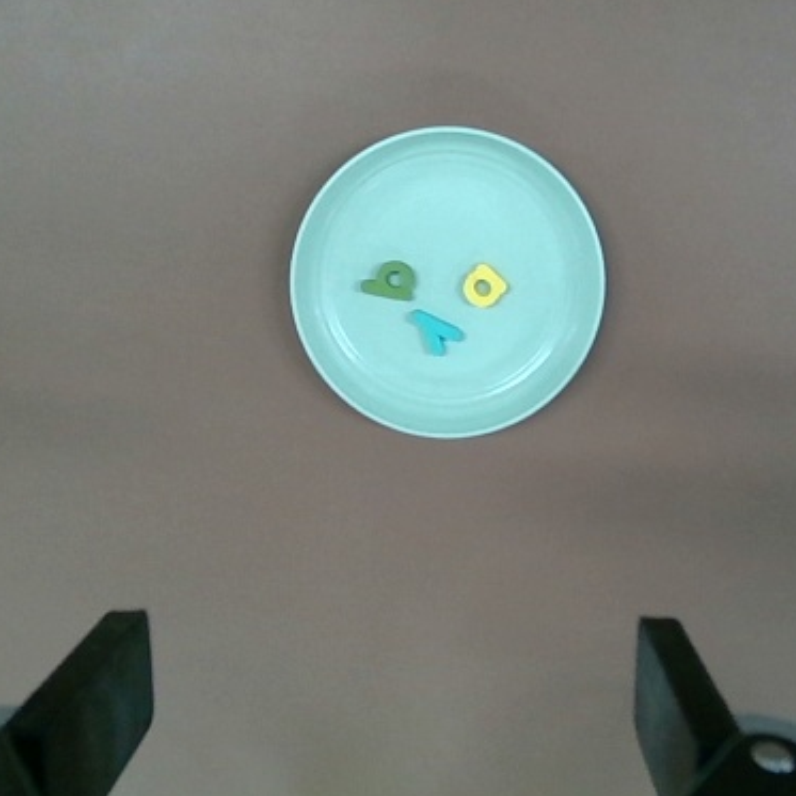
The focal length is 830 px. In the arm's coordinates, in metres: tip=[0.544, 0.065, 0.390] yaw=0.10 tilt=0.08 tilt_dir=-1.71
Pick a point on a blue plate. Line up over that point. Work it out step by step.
Blue plate: pixel (442, 346)
Going straight down, the gripper lands at: (444, 311)
Offset right in the picture ≈ 0.000 m
Offset up in the picture ≈ -0.023 m
Picture right, in the arm's axes = (cos(yaw), sin(yaw)) = (cos(0.10), sin(0.10)) = (0.995, 0.100)
Picture up, in the arm's axes = (-sin(yaw), cos(yaw)) = (-0.100, 0.995)
Move = offset right × picture right + offset up × picture up = 0.000 × (0.995, 0.100) + (-0.023) × (-0.100, 0.995) = (0.002, -0.023) m
Target = tip + move = (0.544, 0.065) + (0.002, -0.023) = (0.546, 0.042) m
Length of the move = √(0.002² + (-0.023)²) = 0.023 m
Already lined up (within 0.02 m)? 0.023 ≥ 0.02, so no
